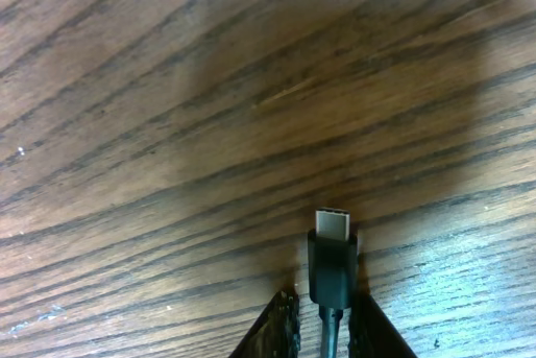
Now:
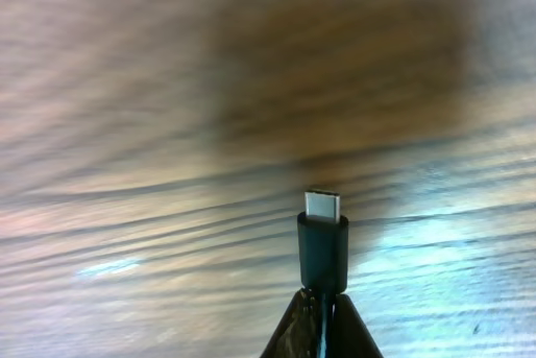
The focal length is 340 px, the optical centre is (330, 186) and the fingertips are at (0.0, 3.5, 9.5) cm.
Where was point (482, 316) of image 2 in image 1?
[440, 328]
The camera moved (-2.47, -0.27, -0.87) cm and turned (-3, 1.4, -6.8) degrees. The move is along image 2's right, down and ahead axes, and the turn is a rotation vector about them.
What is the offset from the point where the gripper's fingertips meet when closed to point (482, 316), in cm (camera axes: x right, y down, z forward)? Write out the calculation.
Same point in image 1: (440, 328)
Lens distortion: small
With the camera's turn undone = (440, 328) rotated by (3, -1.4, 6.8) degrees = (413, 318)
Parallax in x = 413 − 482 = -69 px
Pixels from centre = 413 − 330 = 83 px
Depth = (focal length × move right − pixels from centre × move ahead) / parallax = (340 × (-2.47) − 83 × (-0.87)) / (-69) = (-839.8 − (-72.21)) / (-69) = -767.59 / (-69) = 11.1 cm
Right of the camera = (x − centre x) × depth / focal length = (482 − 330) × 11.1 / 340 = 5.0 cm
Down from the camera = (y − centre y) × depth / focal length = (316 − 186) × 11.1 / 340 = 4.2 cm
From the fingertips = (right, down, depth) − fingertips = (5.0, 4.2, 11.1) − (0.0, 3.5, 9.5) = (5.0, 0.7, 1.6) cm
Between the fingers? no
